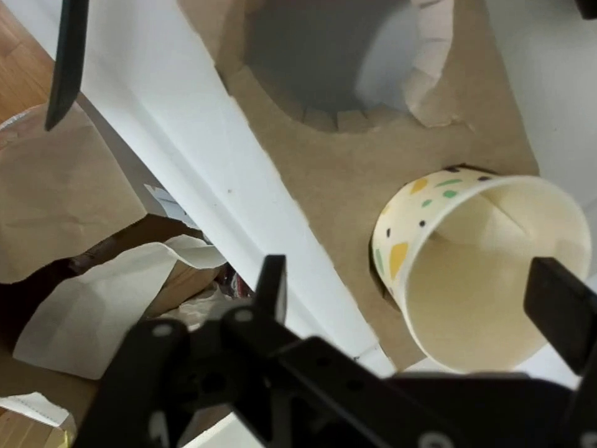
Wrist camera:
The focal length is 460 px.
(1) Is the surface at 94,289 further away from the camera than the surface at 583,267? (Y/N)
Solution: Y
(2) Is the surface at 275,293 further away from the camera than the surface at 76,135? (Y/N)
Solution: N
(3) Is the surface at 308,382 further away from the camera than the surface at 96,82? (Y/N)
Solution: N
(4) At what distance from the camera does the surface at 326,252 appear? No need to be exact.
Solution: about 21 cm
